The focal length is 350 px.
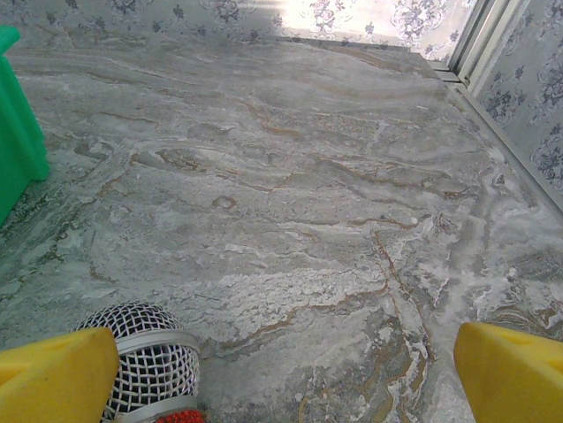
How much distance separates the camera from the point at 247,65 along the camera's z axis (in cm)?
35.1

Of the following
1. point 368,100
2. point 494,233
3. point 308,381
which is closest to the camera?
point 308,381

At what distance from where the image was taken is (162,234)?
197 millimetres

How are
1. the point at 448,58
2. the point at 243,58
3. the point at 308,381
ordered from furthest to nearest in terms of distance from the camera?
the point at 448,58, the point at 243,58, the point at 308,381

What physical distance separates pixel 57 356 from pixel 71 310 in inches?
4.09

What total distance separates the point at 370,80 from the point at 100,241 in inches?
11.82

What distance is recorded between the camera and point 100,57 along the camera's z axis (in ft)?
1.087

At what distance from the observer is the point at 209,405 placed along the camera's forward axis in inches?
5.55

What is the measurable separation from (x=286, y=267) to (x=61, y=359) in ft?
0.421

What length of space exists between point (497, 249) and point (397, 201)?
2.68 inches

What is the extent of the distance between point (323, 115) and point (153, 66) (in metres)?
0.171

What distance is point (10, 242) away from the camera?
0.602ft

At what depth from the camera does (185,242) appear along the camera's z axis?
196 millimetres

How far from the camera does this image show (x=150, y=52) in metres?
0.350

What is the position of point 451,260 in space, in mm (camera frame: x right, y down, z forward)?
(102, 30, 206)

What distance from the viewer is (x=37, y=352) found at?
0.248 feet

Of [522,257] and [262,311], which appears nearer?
[262,311]

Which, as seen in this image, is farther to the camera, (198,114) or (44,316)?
(198,114)

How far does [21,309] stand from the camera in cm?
16.0

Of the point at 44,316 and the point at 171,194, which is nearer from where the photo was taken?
the point at 44,316

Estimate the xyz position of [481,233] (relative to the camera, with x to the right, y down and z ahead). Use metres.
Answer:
(0.131, 0.014, 0.225)

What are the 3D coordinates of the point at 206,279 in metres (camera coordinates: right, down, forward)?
(-0.039, 0.035, 0.181)
